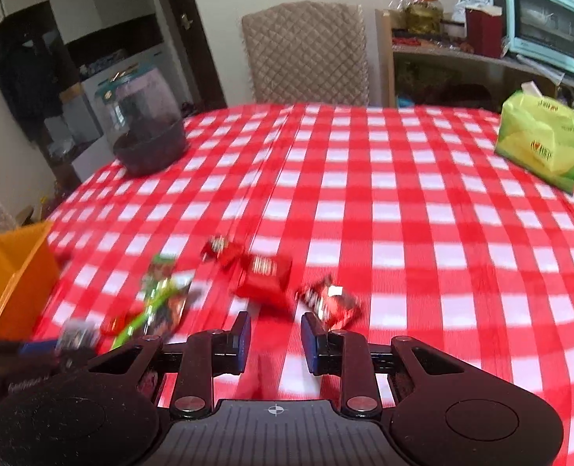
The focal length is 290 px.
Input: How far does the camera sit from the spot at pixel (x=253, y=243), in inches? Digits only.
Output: 10.9
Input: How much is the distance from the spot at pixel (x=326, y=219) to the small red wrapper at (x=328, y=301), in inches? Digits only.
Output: 4.0
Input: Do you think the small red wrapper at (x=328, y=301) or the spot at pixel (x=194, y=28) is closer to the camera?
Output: small red wrapper at (x=328, y=301)
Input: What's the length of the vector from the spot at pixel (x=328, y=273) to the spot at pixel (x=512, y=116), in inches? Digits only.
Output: 12.8
